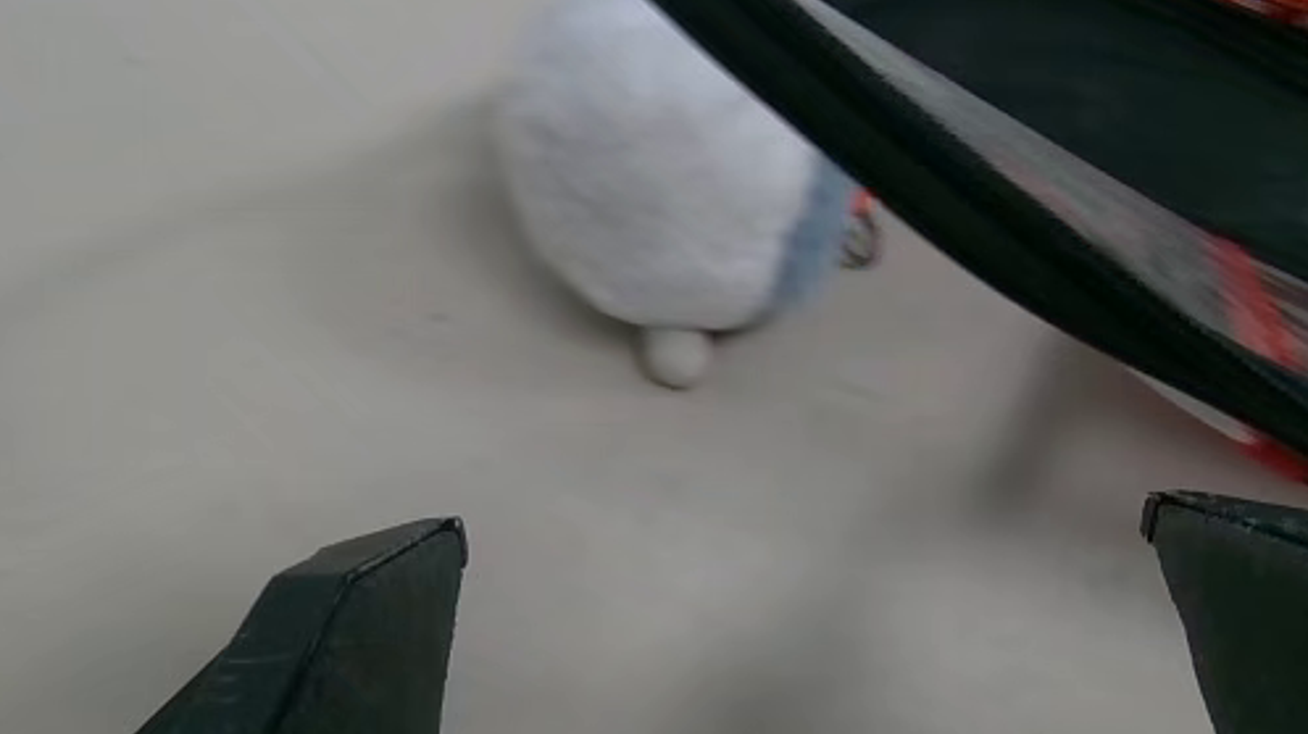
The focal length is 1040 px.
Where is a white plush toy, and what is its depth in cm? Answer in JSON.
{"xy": [664, 193], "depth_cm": 18.3}
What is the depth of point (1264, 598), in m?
0.086
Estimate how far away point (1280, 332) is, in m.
0.144
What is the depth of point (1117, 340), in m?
0.124
